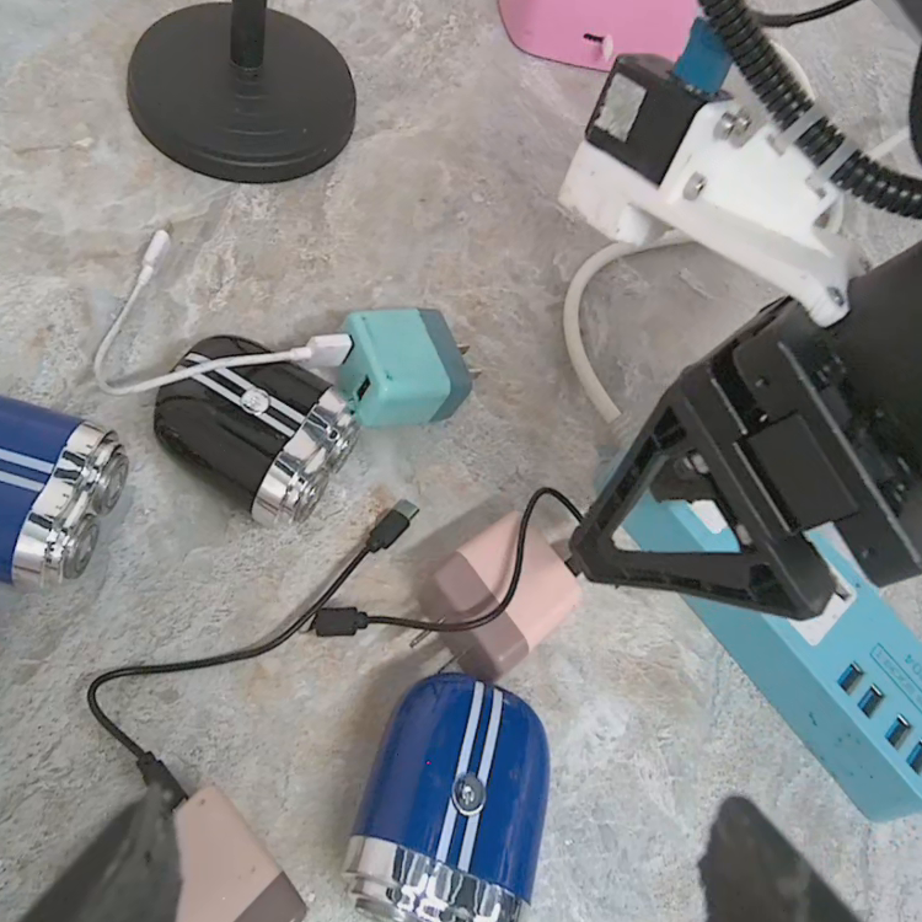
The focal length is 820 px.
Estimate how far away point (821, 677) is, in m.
0.31
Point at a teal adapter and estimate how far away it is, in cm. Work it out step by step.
Location: (406, 380)
Opposite edges: (341, 368), (467, 368)
Size in the image = 467 − 341 = 126 px
Actual size ≈ 5.2 cm
Depth = focal length × actual size ÷ size in the image = 820 × 5.2 ÷ 126 = 33.8 cm
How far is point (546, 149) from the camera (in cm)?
47.5
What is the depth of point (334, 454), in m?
0.32
